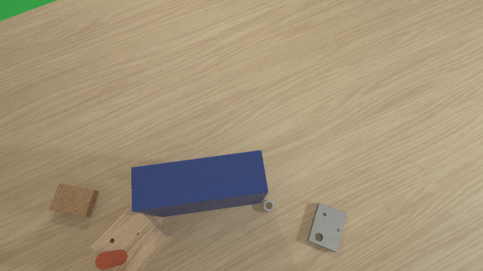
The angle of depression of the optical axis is 71°.
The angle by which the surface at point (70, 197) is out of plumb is 90°.
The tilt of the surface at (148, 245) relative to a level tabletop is 0°.
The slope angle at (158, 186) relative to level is 0°.
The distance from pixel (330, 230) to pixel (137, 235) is 32.6 centimeters.
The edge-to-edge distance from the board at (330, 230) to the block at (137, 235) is 23.8 centimeters.
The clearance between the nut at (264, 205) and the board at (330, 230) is 7.2 centimeters.
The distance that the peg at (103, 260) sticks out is 5.7 centimeters.
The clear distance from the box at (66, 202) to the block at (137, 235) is 5.7 centimeters.
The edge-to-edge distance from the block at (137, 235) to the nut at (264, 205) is 16.9 centimeters.
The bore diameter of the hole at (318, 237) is 1.4 centimeters.
